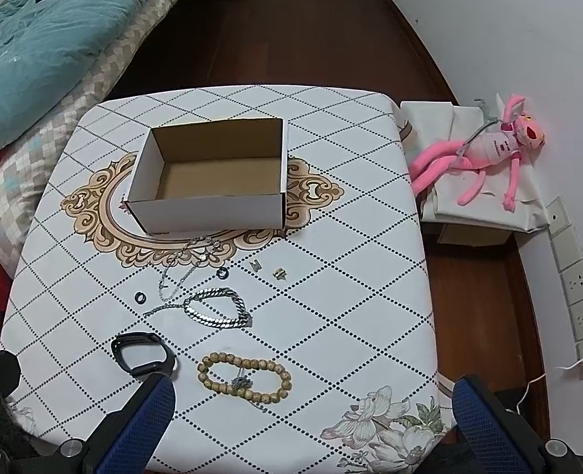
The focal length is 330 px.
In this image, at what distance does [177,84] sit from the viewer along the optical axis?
1255 millimetres

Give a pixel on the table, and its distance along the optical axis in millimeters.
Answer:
(359, 293), 360 millimeters

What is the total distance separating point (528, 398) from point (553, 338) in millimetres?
188

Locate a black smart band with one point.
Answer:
[143, 355]

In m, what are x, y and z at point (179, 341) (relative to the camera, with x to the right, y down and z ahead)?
(-0.122, 0.108, 0.331)

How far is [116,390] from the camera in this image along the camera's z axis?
0.987 feet

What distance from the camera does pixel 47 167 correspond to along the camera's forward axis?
1.592 feet

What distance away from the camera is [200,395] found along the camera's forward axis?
0.304m

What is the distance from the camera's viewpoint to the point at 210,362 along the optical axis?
31.7cm

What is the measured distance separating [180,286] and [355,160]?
286mm

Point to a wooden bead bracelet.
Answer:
[243, 377]

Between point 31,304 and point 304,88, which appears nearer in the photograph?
point 31,304

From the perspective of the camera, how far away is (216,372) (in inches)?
12.43

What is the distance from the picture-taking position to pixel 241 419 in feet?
0.962

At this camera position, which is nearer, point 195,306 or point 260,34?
point 195,306

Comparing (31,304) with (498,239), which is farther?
(498,239)

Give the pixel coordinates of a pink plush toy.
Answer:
(487, 152)

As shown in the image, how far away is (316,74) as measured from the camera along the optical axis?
50.75 inches

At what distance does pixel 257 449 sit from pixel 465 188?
0.758 m

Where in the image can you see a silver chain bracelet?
(218, 310)

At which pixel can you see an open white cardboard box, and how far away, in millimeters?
(208,214), 364 millimeters

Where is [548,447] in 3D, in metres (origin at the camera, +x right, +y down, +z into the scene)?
(0.065, 0.050, 0.052)

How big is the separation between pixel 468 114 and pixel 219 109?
0.745 metres
